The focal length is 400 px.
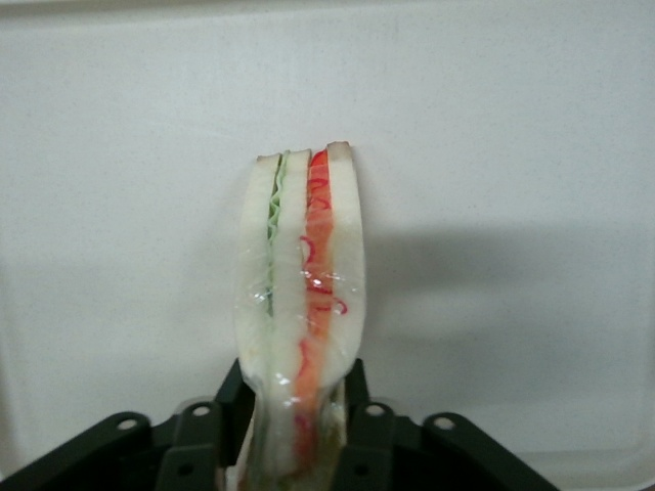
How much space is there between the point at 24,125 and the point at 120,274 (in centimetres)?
8.8

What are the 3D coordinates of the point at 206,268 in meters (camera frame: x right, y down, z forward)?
(-0.066, 0.009, 0.210)

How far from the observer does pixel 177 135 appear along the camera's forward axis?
0.20 m

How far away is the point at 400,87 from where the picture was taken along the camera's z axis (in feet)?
0.63

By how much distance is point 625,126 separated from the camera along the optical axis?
19.3 centimetres

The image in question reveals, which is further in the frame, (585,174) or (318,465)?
(585,174)

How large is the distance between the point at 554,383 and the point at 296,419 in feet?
0.54

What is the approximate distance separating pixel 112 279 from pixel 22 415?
0.10 meters

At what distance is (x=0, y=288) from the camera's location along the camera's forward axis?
0.21 meters

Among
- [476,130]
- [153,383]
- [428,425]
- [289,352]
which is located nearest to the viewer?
[428,425]

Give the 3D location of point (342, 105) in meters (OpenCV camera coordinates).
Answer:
(0.006, -0.071, 0.195)

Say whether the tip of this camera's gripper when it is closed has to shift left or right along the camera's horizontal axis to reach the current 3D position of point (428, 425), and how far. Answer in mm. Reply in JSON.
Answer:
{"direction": "right", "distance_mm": 39}

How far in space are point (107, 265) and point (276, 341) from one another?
13.0 centimetres

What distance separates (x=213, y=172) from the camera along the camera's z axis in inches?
7.93

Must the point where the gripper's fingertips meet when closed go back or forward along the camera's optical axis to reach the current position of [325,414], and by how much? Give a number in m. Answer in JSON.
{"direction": "back", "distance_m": 0.035}

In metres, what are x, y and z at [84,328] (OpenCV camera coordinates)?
(-0.136, 0.043, 0.217)

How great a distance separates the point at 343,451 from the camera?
9.2 centimetres

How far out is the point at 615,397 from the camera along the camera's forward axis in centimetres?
21.7

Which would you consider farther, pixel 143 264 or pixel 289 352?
pixel 143 264

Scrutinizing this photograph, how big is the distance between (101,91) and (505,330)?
0.24m

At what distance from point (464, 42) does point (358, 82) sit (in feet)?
0.17

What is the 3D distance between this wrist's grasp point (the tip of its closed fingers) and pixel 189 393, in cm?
9.3

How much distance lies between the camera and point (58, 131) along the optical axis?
0.654 feet

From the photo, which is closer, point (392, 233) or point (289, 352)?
point (289, 352)

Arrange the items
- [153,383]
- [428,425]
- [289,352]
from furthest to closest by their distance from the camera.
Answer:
[153,383], [289,352], [428,425]

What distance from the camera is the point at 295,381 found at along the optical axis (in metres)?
0.13

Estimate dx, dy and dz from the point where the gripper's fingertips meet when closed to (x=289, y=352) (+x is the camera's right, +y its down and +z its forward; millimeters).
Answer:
(-1, -19, -33)
